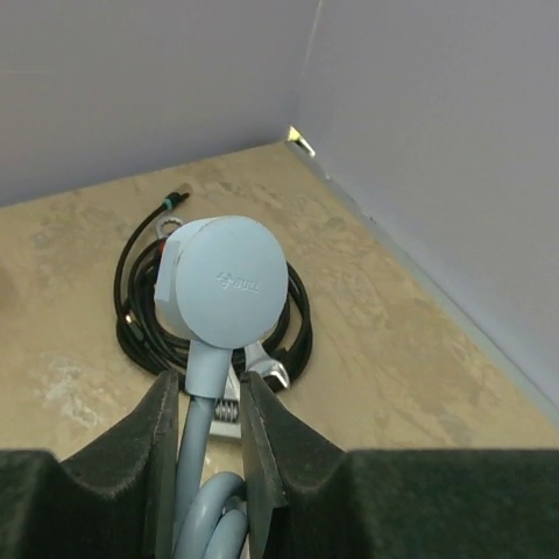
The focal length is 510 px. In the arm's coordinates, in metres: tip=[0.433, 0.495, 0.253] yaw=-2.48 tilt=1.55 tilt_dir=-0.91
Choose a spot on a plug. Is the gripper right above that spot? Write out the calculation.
Plug: at (225, 283)
Going straight down, the gripper lands at: (212, 376)
Error right in the picture ≈ 0.000 m
Error up in the picture ≈ 0.009 m
Picture right, in the arm's axes = (cos(yaw), sin(yaw)) = (cos(-2.48), sin(-2.48)) = (-0.789, -0.614)
Picture up, in the arm's axes = (-sin(yaw), cos(yaw)) = (0.614, -0.789)
Move = error right * picture right + error up * picture up = 0.000 * (-0.789, -0.614) + 0.009 * (0.614, -0.789) = (0.006, -0.007) m
New position = tip + move = (0.433, 0.495) + (0.006, -0.007) = (0.439, 0.488) m
Length of the move = sqrt(0.006^2 + (-0.007)^2) = 0.009 m
Lined up (within 0.02 m)? 0.009 < 0.02, so yes
